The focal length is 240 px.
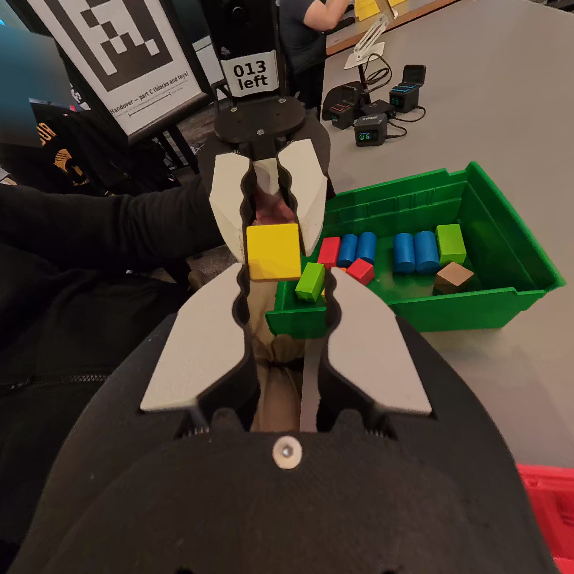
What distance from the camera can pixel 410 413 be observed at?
0.201ft

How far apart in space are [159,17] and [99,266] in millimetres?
485

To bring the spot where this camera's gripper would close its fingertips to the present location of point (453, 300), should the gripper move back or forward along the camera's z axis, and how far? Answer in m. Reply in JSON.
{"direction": "forward", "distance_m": 0.089}

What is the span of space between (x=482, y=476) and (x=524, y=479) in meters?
0.185

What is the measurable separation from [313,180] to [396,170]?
494mm

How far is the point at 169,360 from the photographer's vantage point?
0.238 feet

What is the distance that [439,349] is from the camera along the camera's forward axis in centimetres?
29.9

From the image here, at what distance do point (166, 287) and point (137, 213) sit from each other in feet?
0.408

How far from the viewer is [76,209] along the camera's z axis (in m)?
0.343

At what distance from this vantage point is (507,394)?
0.828 ft

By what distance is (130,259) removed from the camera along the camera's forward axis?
0.407 m

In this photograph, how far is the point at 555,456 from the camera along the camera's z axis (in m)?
0.216

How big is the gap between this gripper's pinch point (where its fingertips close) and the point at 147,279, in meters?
0.342

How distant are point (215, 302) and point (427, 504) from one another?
8.2 centimetres

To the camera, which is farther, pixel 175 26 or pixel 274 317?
pixel 175 26

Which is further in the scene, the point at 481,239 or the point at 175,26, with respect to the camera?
the point at 175,26

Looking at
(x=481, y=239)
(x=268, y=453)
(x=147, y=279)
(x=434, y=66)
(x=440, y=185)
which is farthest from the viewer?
(x=434, y=66)

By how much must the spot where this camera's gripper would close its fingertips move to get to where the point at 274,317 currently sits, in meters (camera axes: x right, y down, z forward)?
(-0.016, 0.048, 0.153)

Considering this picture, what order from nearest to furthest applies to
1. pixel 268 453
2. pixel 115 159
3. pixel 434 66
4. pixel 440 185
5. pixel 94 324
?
pixel 268 453 → pixel 94 324 → pixel 440 185 → pixel 434 66 → pixel 115 159

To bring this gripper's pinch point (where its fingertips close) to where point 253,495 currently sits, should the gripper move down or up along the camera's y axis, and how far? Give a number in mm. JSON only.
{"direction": "down", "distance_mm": 48}

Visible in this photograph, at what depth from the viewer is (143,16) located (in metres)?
0.440

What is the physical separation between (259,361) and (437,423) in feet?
1.204

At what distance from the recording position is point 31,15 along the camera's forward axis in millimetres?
363

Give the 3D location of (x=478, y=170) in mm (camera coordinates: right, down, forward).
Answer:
(249, -151, 312)

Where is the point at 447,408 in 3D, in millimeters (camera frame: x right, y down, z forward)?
(42, 31, 62)

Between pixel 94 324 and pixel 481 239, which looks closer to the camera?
pixel 94 324

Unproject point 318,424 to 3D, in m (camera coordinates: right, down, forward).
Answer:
(0.038, 0.166, 0.291)
